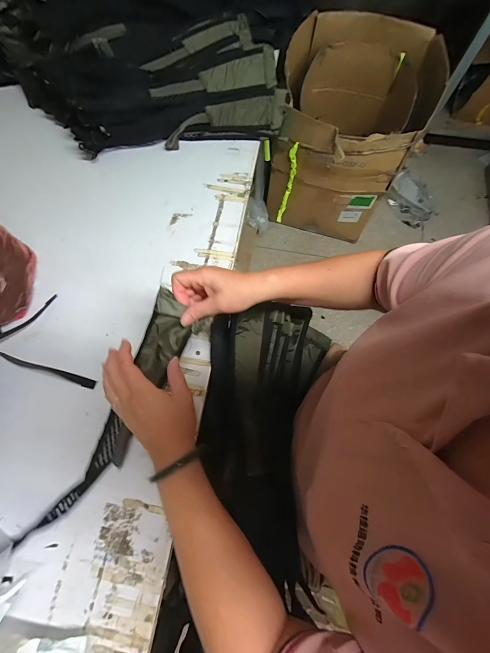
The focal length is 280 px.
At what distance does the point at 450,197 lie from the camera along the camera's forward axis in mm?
1492

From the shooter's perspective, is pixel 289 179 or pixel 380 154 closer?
pixel 380 154

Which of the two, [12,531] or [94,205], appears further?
[94,205]

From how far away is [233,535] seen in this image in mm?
300

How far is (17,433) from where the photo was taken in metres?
0.472

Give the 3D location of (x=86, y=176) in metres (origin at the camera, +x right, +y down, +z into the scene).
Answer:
(-0.361, -0.344, 0.622)

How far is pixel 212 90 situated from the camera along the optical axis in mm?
612

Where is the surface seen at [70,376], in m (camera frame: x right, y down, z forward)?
(-0.307, 0.086, 0.493)

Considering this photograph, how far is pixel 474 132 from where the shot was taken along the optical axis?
1452 mm

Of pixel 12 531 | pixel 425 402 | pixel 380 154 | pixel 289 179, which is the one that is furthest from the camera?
pixel 289 179

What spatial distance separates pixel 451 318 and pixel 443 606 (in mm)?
190

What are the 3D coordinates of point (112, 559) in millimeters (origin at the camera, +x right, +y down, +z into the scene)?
(-193, 336, 419)

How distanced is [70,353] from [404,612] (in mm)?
542

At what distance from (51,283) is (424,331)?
0.610m

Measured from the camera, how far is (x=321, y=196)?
3.778 ft

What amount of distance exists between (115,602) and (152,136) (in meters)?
0.856

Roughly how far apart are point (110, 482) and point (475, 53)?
77.49 inches

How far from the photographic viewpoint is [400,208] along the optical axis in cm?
144.5

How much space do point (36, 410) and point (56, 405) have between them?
35 mm

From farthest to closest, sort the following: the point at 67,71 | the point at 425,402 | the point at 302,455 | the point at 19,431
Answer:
the point at 67,71, the point at 19,431, the point at 302,455, the point at 425,402

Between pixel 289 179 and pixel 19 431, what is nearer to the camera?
pixel 19 431

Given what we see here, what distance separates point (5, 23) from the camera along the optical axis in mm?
607

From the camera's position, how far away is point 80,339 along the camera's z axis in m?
0.519
